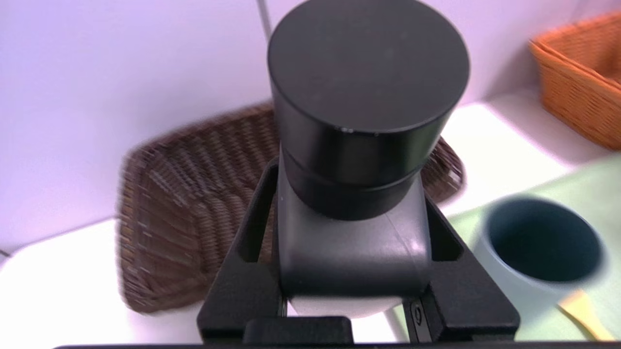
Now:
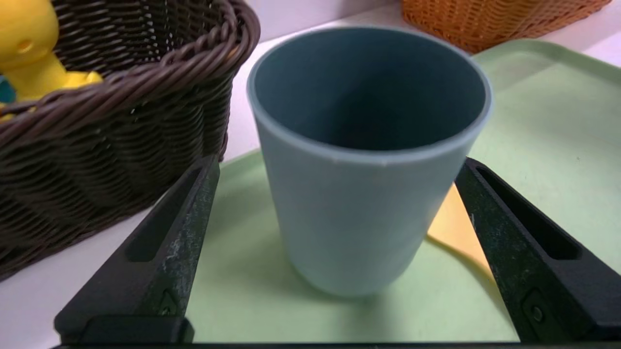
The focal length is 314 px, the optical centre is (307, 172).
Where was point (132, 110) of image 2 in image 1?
hidden
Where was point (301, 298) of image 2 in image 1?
hidden
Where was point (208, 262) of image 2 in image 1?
hidden
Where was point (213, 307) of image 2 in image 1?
hidden
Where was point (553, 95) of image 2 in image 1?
out of view
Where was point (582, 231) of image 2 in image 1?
out of view
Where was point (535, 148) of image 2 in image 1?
out of view
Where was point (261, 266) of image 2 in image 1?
hidden
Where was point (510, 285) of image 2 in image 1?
on the gripper
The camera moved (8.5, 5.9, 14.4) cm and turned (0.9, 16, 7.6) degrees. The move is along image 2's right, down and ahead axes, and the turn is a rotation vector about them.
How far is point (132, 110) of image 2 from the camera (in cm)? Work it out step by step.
Same point in image 1: hidden, so can't triangulate
Depth ≈ 12.4 cm
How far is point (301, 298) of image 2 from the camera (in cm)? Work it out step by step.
Same point in image 1: hidden, so can't triangulate
Depth ≈ 15.5 cm
